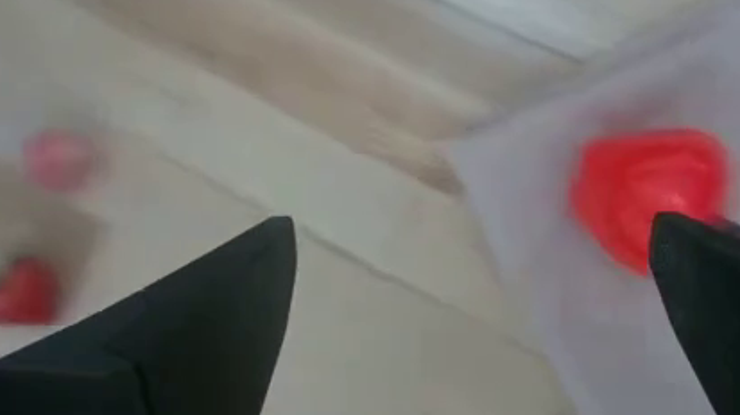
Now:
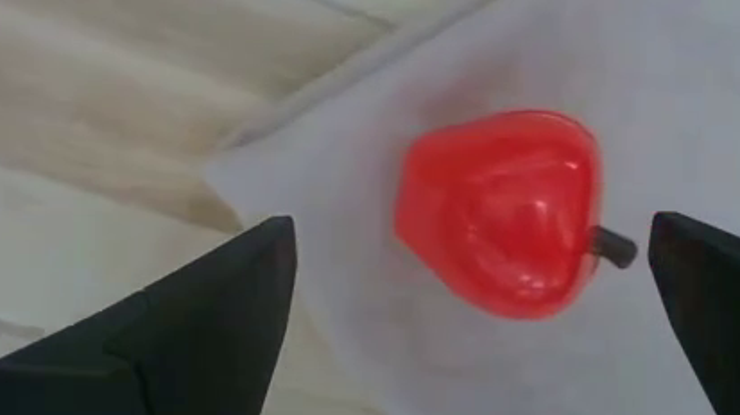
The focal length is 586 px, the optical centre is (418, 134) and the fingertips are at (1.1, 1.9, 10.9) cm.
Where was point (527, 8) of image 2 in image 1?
[691, 56]
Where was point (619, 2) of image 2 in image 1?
out of view
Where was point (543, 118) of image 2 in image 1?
[687, 136]
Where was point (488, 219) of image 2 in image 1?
[635, 204]
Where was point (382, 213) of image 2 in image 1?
[564, 194]
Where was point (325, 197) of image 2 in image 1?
[521, 179]
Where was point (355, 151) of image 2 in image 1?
[547, 149]
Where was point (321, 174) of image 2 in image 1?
[521, 162]
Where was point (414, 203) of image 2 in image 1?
[585, 188]
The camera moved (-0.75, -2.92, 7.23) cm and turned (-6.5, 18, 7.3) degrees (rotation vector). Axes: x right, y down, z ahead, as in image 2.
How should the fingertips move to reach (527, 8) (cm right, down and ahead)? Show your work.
Match in image 1: (691, 56)
Lens distortion: small
With the camera's turn undone = (691, 56) rotated by (6.5, -18, -7.3) degrees = (479, -25)
Parallax in x = 479 - 527 = -48 px
Pixels from centre = 479 - 418 = 61 px
Depth = (focal length * move right - pixels from centre * move ahead) / parallax = (586 * (-0.75) - 61 * 7.23) / (-48) = (-439.5 - 441.03) / (-48) = -880.53 / (-48) = 18.3 cm
Right of the camera = (x - centre x) * depth / focal length = (527 - 418) * 18.3 / 586 = 3.4 cm
Down from the camera = (y - centre y) * depth / focal length = (8 - 134) * 18.3 / 586 = -3.9 cm
Offset = (right, down, depth) - fingertips = (3.4, -3.9, 18.3) - (1.1, 1.9, 10.9) = (2.3, -5.8, 7.4) cm
If I closed now, would that point be between the fingertips? no
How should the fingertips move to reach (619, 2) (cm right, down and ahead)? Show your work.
Match in image 1: out of view, so can't triangulate
Estimated depth ≈ 19.3 cm
Right of the camera = (x - centre x) * depth / focal length = (619 - 418) * 19.3 / 586 = 6.6 cm
Down from the camera = (y - centre y) * depth / focal length = (2 - 134) * 19.3 / 586 = -4.3 cm
Offset = (right, down, depth) - fingertips = (6.6, -4.3, 19.3) - (1.1, 1.9, 10.9) = (5.5, -6.2, 8.4) cm
If I closed now, would that point be between the fingertips? no
